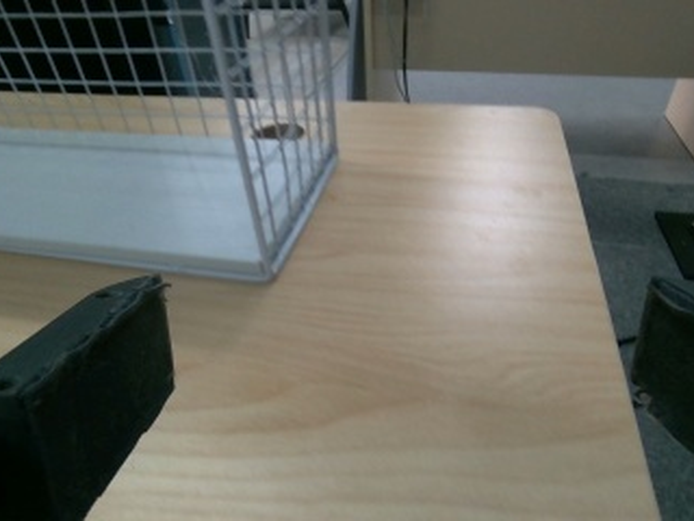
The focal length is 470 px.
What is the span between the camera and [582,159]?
1.734 meters

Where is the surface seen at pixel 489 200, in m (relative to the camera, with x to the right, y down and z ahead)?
(0.100, -0.042, 0.327)

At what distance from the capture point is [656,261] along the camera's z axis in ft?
4.193

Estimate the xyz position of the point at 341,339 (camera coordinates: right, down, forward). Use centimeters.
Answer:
(-0.2, 4.0, 23.9)

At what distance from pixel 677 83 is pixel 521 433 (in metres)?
2.242

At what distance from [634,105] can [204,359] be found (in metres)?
2.387

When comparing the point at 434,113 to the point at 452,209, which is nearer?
the point at 452,209

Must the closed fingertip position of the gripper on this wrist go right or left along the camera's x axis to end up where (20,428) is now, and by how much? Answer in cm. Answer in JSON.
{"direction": "left", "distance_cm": 5.1}

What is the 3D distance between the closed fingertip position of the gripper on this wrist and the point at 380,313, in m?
0.141

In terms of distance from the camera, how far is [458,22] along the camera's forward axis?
142.1 cm

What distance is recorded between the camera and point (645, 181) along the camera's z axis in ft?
5.197

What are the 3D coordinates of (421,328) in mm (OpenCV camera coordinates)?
(39, 35, 241)

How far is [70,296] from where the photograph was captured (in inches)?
11.12

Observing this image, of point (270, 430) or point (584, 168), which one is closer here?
point (270, 430)

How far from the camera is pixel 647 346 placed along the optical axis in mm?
81

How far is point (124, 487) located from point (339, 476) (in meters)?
0.086

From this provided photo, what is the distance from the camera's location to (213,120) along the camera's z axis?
0.471 m

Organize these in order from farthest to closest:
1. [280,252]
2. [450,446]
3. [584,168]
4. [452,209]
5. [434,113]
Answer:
[584,168]
[434,113]
[452,209]
[280,252]
[450,446]

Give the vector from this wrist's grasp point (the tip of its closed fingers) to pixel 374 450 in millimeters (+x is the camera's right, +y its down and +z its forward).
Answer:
(-1, 71, 81)

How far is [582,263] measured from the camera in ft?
0.884

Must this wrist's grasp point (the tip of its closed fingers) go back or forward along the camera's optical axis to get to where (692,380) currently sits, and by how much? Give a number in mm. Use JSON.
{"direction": "back", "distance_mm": 39}

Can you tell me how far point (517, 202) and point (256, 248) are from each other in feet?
0.588

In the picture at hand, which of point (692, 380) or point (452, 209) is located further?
point (452, 209)

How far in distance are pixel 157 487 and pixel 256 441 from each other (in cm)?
4.1

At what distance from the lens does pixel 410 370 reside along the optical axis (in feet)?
0.728

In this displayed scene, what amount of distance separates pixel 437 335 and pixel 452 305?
23mm

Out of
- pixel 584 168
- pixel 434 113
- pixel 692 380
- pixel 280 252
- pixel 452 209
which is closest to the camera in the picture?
pixel 692 380
